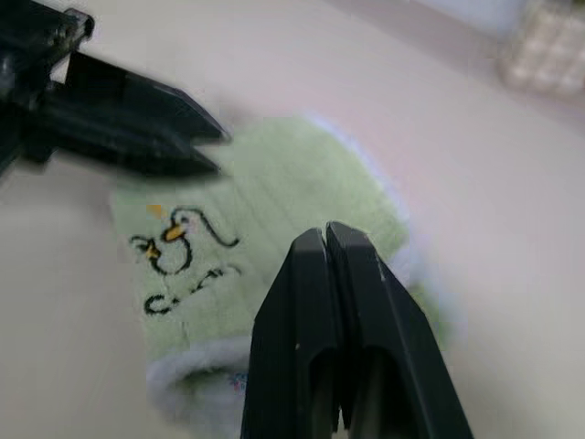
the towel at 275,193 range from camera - 175 millimetres
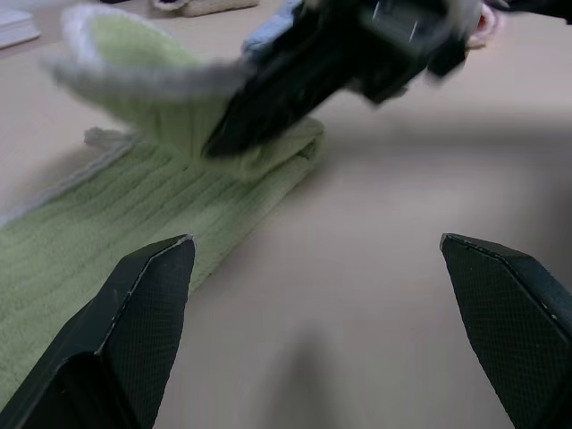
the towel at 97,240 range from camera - 168 millimetres
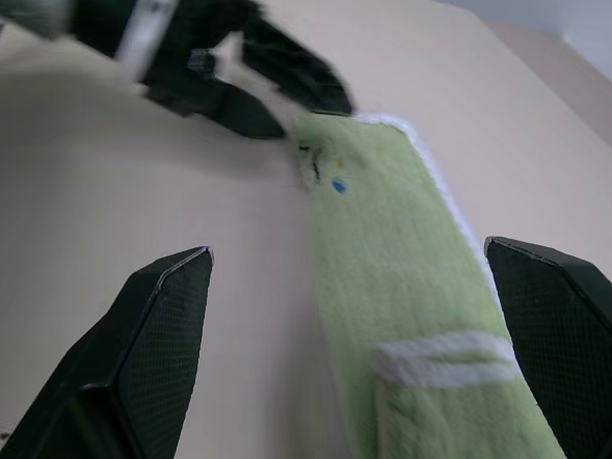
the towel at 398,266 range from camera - 215 millimetres
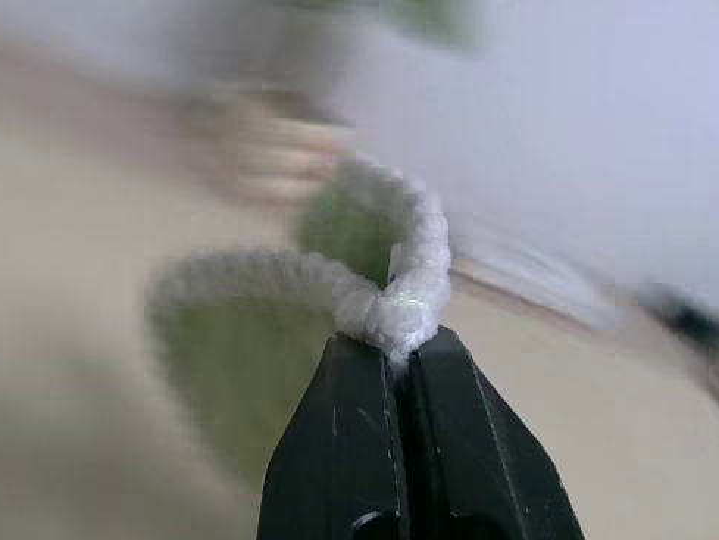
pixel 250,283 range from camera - 105 millimetres
